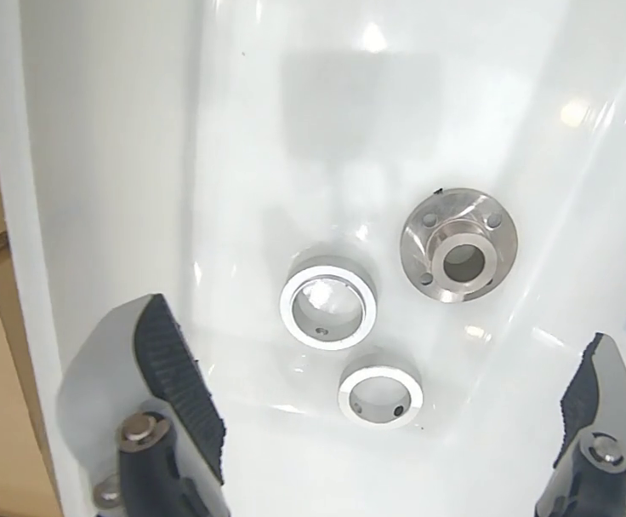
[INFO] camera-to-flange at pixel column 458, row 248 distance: 17.8 cm
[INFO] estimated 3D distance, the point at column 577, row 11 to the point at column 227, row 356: 23.6 cm
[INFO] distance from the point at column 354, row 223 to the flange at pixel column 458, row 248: 5.2 cm
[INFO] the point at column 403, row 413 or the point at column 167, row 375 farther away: the point at column 403, row 413
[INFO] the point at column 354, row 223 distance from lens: 20.1 cm
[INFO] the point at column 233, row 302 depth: 22.9 cm
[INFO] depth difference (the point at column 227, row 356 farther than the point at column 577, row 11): 8.9 cm
